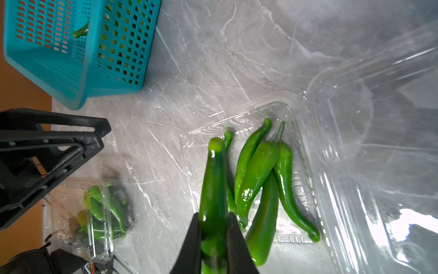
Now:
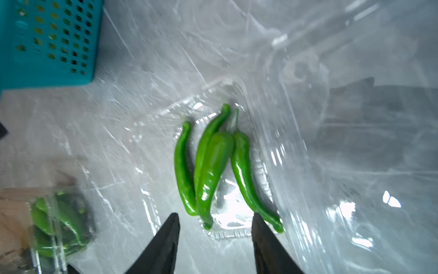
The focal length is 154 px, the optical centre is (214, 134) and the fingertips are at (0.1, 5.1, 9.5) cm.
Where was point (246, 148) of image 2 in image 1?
[289, 159]
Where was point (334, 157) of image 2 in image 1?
[376, 176]
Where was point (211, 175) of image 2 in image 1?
[255, 182]
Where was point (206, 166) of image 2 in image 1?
[250, 173]
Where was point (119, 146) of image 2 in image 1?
[161, 148]
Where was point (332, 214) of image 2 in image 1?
[373, 230]
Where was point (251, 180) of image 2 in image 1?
[291, 190]
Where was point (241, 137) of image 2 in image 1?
[286, 148]
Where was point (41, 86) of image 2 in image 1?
[107, 95]
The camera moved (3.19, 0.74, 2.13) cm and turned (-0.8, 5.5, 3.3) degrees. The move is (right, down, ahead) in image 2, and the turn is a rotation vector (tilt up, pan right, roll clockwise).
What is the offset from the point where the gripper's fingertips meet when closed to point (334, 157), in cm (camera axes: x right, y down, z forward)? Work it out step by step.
Match in image 1: (376, 176)
Lens distortion: small
Corrected for the turn = (376, 176) rotated by (0.8, -5.5, -3.3) degrees = (349, 162)
Disparity in x = 349 − 334 = 15 px
Pixels from centre = 349 − 214 = 135 px
Depth = (focal length × move right − pixels from centre × move ahead) / disparity = (154 × 3.19 − 135 × 2.13) / 15 = (491.26 − 287.55) / 15 = 203.71 / 15 = 13.6 cm
Right of the camera = (x − centre x) × depth / focal length = (334 − 214) × 13.6 / 154 = 10.6 cm
Down from the camera = (y − centre y) × depth / focal length = (157 − 134) × 13.6 / 154 = 2.0 cm
Offset = (right, down, depth) − fingertips = (10.6, 2.0, 13.6) − (0.1, 5.1, 9.5) = (10.5, -3.1, 4.1) cm
Would closing now pinch that exact spot? no
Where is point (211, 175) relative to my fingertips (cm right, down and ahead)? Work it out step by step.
Match in image 1: (255, 182)
Lens distortion: small
Corrected for the turn = (255, 182) rotated by (0.8, -5.5, -3.3) degrees = (242, 177)
Disparity in x = 242 − 211 = 31 px
Pixels from centre = 242 − 214 = 28 px
Depth = (focal length × move right − pixels from centre × move ahead) / disparity = (154 × 3.19 − 28 × 2.13) / 31 = (491.26 − 59.64) / 31 = 431.62 / 31 = 13.9 cm
Right of the camera ≈ -0.2 cm
Down from the camera ≈ 3.5 cm
Offset = (right, down, depth) − fingertips = (-0.2, 3.5, 13.9) − (0.1, 5.1, 9.5) = (-0.3, -1.6, 4.4) cm
Would closing now pinch that exact spot? no
